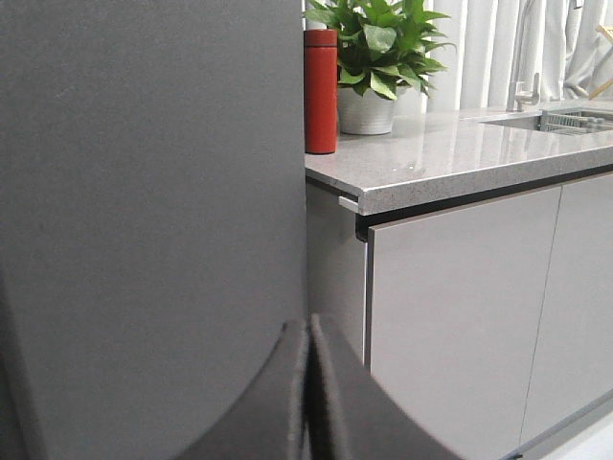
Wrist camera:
depth to point (x=45, y=362) (cm) ... 59
estimated 3D distance, point (x=45, y=362) to the red bottle at (x=321, y=91) (cm) ... 64
3D distance between point (x=422, y=359) and the potted plant at (x=369, y=57) (cm) ... 67
the potted plant at (x=369, y=57) rearward offset from point (x=285, y=256) (cm) ... 32
